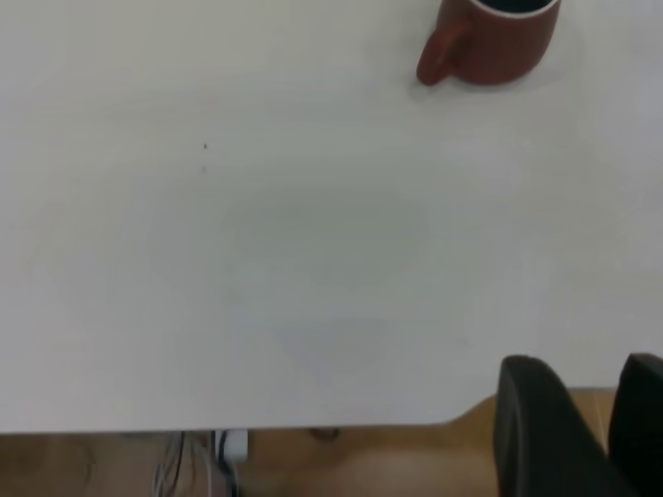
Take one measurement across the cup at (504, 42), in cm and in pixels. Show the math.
Actual span ≈ 10.1 cm
Edge pixels: (427, 42), (548, 42)
Apparent span = 548 - 427 = 121 px
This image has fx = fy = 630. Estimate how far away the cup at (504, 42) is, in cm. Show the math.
Depth = focal length * actual span / apparent span = 630 * 10.1 / 121 = 52.6 cm
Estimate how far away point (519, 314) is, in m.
0.485
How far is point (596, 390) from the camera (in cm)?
46.5
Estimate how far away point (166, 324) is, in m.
0.488
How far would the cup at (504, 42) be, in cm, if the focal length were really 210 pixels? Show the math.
Depth = focal length * actual span / apparent span = 210 * 10.1 / 121 = 17.5 cm
